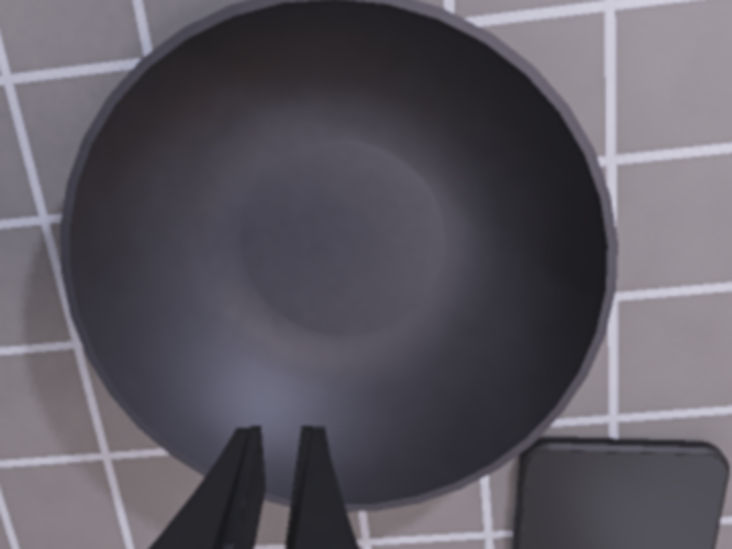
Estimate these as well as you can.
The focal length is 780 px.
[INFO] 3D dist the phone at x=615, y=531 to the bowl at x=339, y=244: 157mm
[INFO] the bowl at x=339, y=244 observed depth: 272mm
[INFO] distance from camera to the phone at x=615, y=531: 306mm
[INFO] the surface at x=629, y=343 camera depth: 286mm
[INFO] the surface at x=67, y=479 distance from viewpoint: 316mm
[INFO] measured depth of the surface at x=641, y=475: 296mm
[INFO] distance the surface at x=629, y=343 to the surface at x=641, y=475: 52mm
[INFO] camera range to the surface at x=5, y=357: 297mm
